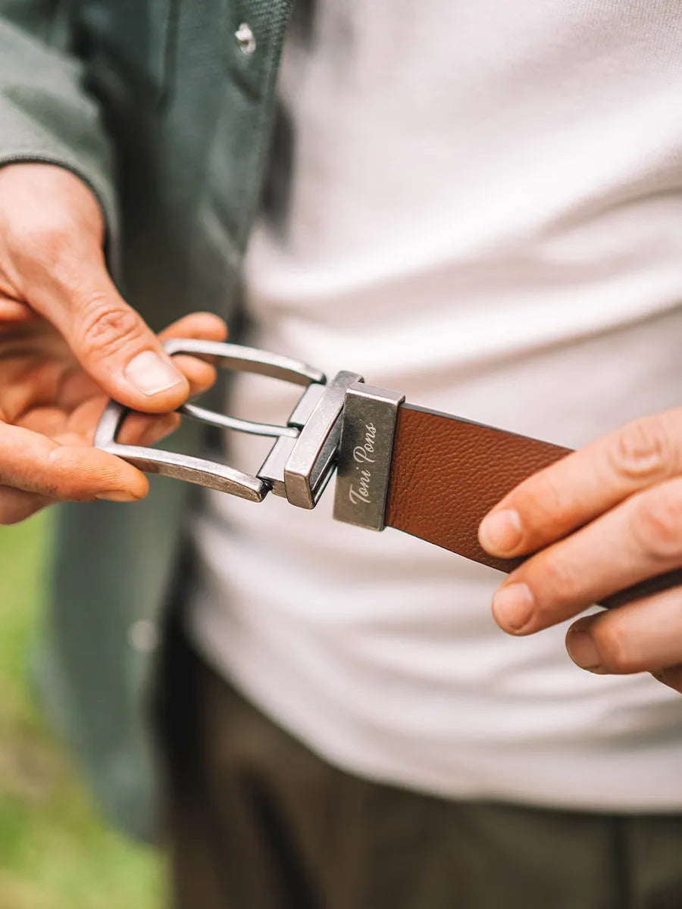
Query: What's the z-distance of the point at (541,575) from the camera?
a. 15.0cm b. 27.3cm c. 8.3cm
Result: b. 27.3cm
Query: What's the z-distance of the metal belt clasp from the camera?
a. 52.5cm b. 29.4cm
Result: b. 29.4cm
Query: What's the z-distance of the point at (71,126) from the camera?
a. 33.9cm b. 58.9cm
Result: a. 33.9cm
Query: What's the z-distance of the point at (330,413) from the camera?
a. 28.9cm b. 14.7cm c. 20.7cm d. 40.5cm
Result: a. 28.9cm
